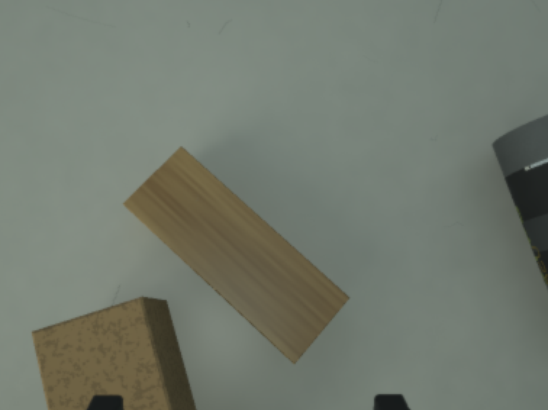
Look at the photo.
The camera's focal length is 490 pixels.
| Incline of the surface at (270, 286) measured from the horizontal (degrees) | 0 |
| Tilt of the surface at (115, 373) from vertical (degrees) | 90 |
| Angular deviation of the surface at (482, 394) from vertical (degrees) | 90 |
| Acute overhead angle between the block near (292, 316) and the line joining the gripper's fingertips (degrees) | 42 |
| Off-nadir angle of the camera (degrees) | 13 |
